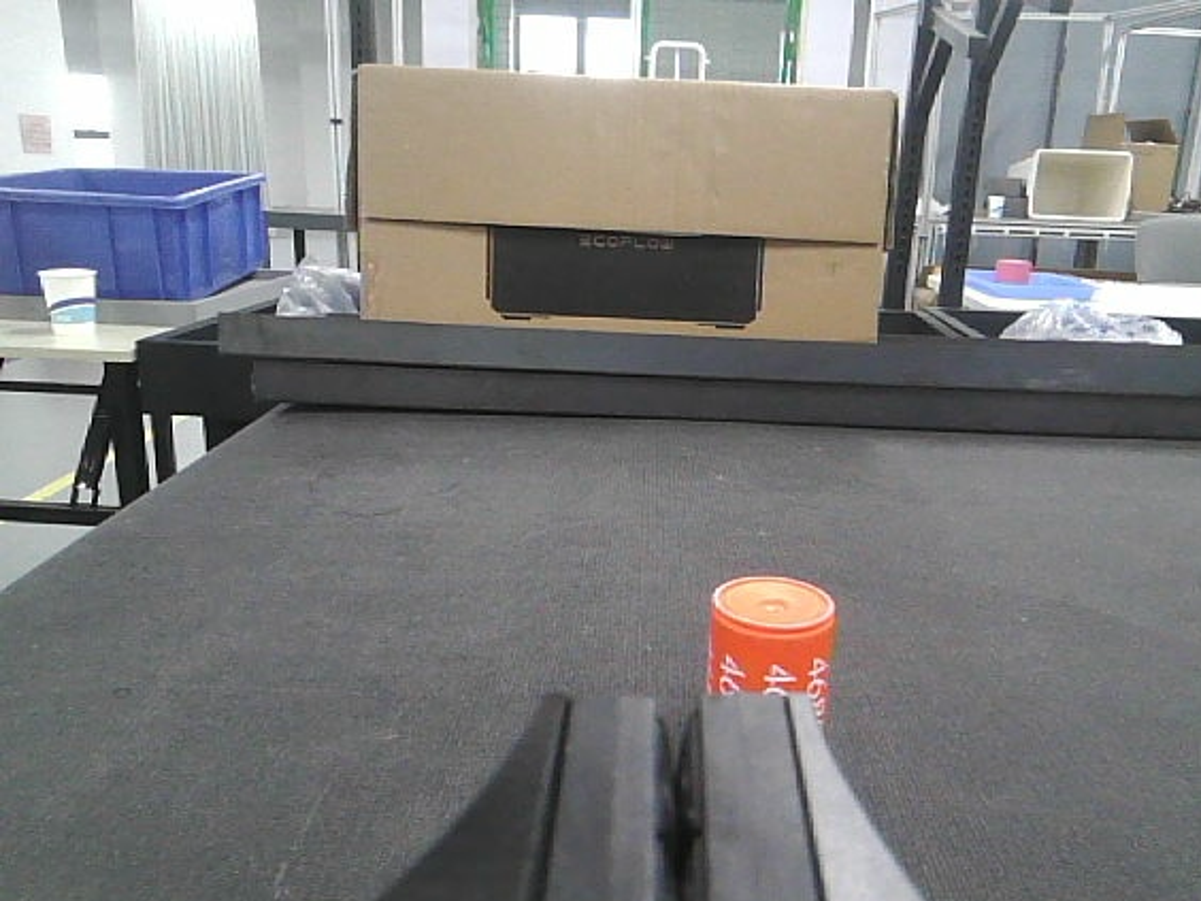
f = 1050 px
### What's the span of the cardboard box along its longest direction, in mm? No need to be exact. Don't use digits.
Four hundred thirty-nine millimetres

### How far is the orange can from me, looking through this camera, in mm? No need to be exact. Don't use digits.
Three hundred sixty-seven millimetres

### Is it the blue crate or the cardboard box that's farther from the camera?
The blue crate

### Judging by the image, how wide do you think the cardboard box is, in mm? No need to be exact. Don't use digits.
Two hundred three millimetres

